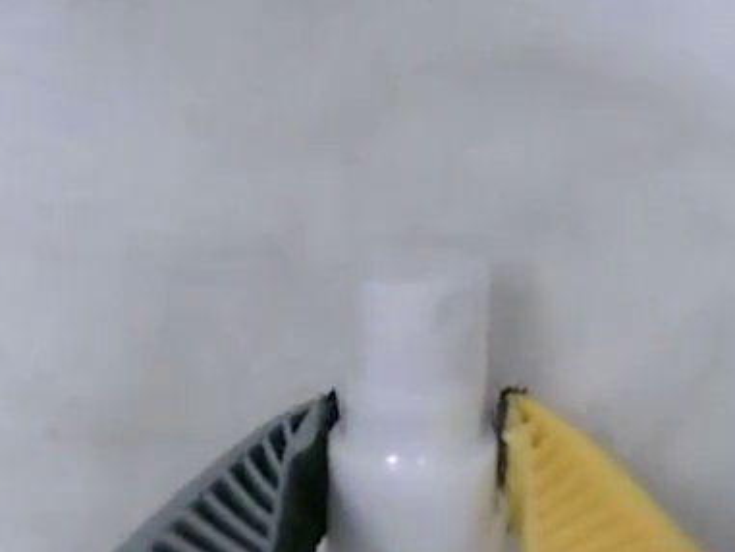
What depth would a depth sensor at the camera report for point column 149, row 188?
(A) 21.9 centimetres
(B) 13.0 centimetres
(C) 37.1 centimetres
B
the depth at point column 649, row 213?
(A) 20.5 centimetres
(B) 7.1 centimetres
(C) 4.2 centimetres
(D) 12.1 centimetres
D
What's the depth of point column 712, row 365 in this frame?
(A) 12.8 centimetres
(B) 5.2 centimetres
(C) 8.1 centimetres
A
